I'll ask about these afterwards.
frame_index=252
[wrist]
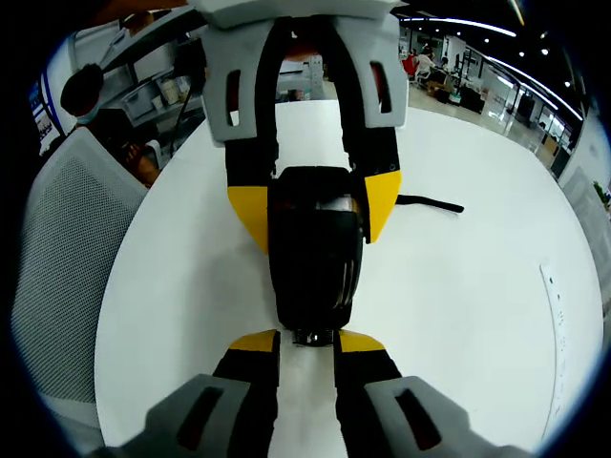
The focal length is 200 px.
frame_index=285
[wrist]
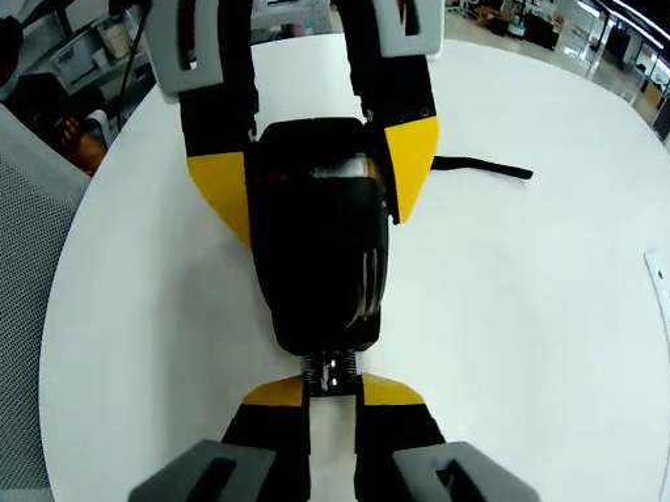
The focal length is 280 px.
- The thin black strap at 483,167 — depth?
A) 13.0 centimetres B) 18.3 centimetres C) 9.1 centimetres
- B) 18.3 centimetres
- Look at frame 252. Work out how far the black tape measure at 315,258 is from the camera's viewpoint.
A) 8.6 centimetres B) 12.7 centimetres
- A) 8.6 centimetres
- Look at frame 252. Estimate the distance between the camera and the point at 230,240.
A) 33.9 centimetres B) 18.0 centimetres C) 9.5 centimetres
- B) 18.0 centimetres
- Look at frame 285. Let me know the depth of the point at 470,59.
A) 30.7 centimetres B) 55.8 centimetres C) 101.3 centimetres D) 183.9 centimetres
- A) 30.7 centimetres
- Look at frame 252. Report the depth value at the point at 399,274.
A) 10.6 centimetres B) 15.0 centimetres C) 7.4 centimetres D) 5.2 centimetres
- B) 15.0 centimetres
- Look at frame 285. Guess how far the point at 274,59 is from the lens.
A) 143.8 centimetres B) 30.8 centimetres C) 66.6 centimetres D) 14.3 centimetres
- B) 30.8 centimetres
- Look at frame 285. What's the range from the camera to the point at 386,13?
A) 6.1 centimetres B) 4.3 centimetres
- A) 6.1 centimetres
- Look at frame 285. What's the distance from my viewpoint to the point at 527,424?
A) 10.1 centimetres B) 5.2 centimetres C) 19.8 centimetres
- A) 10.1 centimetres
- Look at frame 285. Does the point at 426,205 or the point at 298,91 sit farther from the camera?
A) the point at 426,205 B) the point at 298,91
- B) the point at 298,91
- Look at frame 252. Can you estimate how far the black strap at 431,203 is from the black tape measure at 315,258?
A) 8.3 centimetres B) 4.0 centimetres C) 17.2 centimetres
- C) 17.2 centimetres
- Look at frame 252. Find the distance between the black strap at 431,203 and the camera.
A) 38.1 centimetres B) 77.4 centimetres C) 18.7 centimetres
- C) 18.7 centimetres
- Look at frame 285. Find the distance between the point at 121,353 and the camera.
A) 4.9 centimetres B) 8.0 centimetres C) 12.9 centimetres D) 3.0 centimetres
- C) 12.9 centimetres
